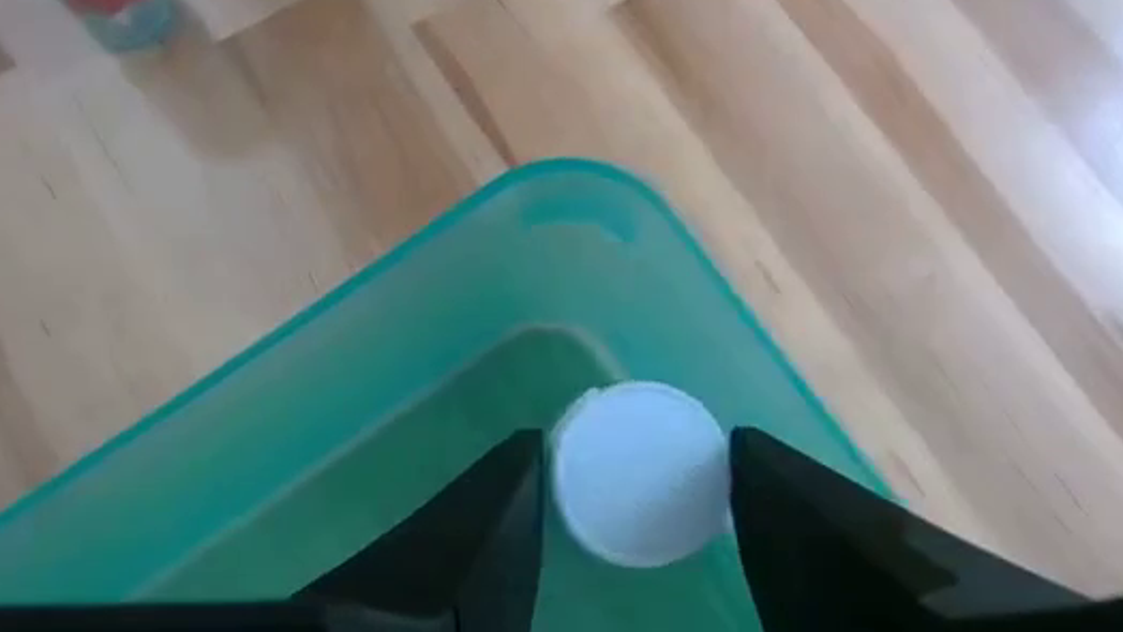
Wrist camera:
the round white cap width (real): 2.5 cm
